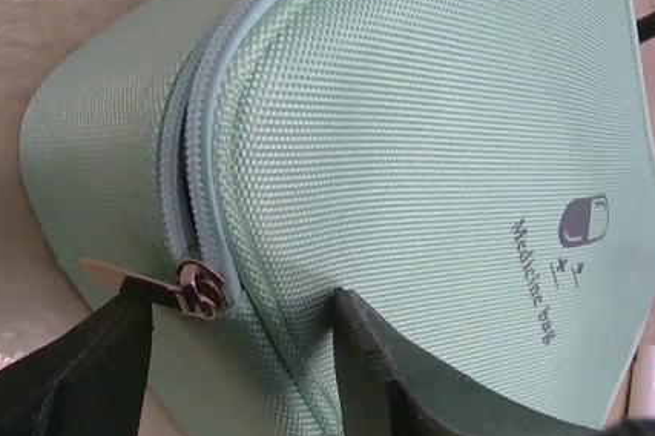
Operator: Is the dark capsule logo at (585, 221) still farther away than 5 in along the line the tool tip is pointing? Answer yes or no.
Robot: No
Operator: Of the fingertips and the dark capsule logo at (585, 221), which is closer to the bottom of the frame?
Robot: The fingertips
